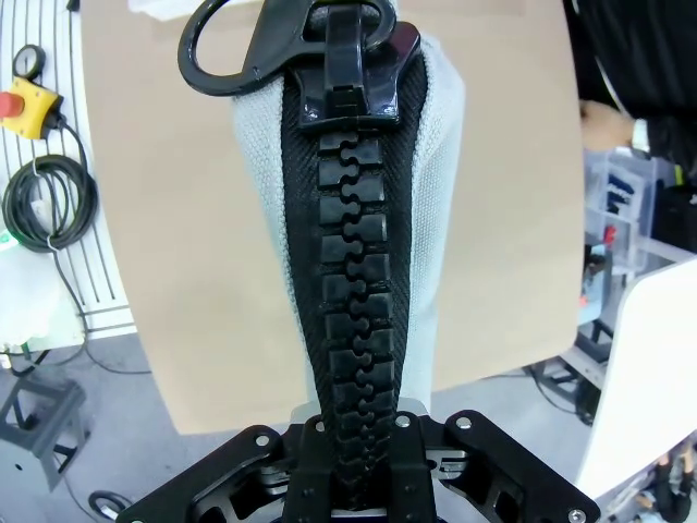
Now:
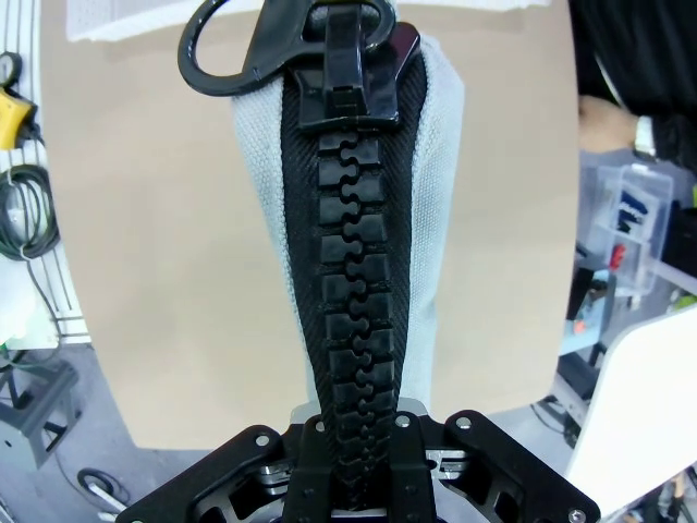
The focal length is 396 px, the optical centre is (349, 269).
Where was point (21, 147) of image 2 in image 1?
[45, 138]
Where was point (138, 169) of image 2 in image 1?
[191, 139]
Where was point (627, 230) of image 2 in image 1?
[616, 211]
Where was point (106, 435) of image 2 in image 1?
[116, 454]
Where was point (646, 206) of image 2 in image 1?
[632, 186]
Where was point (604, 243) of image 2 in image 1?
[596, 225]
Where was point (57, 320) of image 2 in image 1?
[83, 315]
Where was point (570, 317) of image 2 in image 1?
hidden
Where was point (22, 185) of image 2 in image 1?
[48, 175]
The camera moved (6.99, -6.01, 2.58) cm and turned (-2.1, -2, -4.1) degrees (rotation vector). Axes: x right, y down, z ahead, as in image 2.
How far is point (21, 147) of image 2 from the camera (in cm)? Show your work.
Same point in image 1: (45, 138)
Lens distortion: too large to triangulate
Estimated depth ~ 42.5 cm
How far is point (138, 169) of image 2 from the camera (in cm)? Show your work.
Same point in image 1: (191, 139)
Lens distortion: too large to triangulate
Estimated depth ~ 35.0 cm
